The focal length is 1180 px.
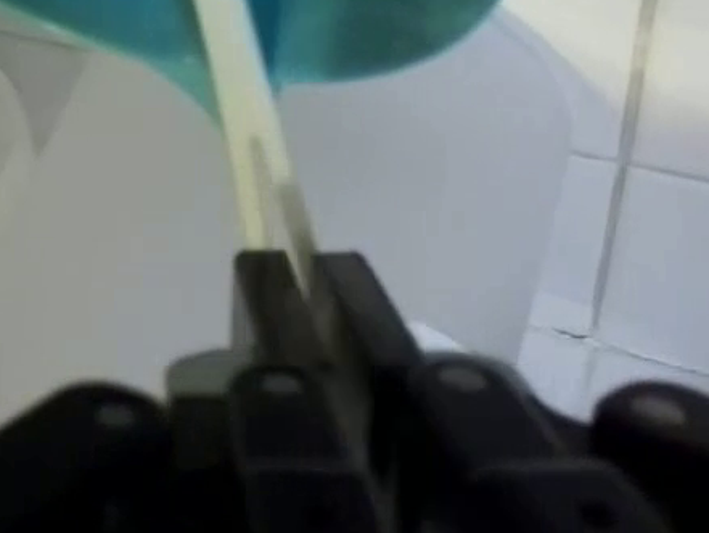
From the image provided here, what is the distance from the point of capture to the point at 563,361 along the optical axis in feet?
1.459

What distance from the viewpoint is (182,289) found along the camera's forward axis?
0.227 metres

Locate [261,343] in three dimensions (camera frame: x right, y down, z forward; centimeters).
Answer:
(-1.1, 0.9, 14.4)

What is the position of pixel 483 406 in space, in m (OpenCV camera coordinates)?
(0.013, 0.014, 0.130)

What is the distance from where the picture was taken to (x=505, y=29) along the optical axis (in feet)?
0.847

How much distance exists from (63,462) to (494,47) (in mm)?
171

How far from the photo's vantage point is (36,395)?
0.229m

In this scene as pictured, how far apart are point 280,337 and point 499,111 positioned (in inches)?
5.15

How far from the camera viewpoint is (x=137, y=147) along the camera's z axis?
0.249 meters

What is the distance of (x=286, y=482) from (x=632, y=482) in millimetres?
31

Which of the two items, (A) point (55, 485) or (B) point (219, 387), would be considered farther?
(B) point (219, 387)

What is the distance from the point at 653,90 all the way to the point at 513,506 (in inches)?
7.07

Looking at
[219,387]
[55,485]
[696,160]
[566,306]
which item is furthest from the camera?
[566,306]

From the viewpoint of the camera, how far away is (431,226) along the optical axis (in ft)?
0.796

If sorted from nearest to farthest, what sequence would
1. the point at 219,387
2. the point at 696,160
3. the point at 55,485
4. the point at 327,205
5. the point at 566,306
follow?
the point at 55,485 → the point at 219,387 → the point at 327,205 → the point at 696,160 → the point at 566,306

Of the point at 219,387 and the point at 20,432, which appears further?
the point at 219,387

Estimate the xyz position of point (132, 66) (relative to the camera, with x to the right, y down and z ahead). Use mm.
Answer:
(-50, -45, 263)

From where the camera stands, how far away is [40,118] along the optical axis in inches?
14.03

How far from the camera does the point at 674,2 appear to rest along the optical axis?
0.235m

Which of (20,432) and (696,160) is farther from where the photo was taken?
(696,160)

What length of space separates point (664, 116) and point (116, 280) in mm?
127

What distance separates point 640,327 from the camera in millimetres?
412

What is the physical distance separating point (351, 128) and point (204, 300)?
0.046 metres
